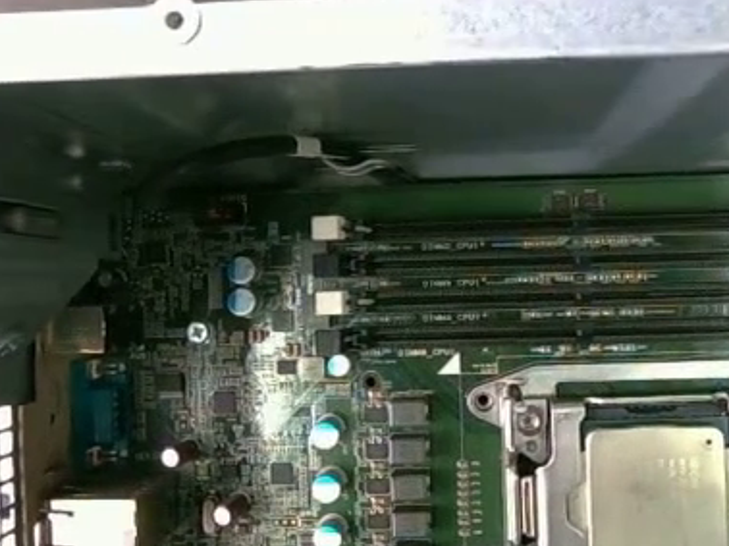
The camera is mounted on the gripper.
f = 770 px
Query: I want to know how far the cpu cover seen at column 533, row 492 is from the camera.
(A) 37.9 cm (B) 21.0 cm
Result: (B) 21.0 cm
Query: Could you figure out which of pixel column 469, row 402 and pixel column 276, row 27 is farther away?
(A) pixel column 469, row 402 (B) pixel column 276, row 27
Result: (A) pixel column 469, row 402
Query: Please tell me the depth of pixel column 527, row 240 as seen from the camera.
(A) 13.0 cm (B) 21.5 cm (C) 7.8 cm
Result: (B) 21.5 cm
Query: How far does pixel column 658, row 348 lie from the point of view of this shot?
(A) 21.0 cm (B) 33.2 cm
Result: (A) 21.0 cm
Query: Guess how far pixel column 321, row 340 is from the lens.
(A) 51.3 cm (B) 20.5 cm (C) 32.4 cm
Result: (B) 20.5 cm
Query: I'm wondering how far the cpu cover seen at column 533, row 492 is from pixel column 321, row 340.
(A) 7.3 cm (B) 3.3 cm
Result: (A) 7.3 cm
Query: Using depth, how far is pixel column 527, row 240 from pixel column 658, row 348?
(A) 4.8 cm (B) 8.8 cm (C) 29.8 cm (D) 16.2 cm
Result: (A) 4.8 cm
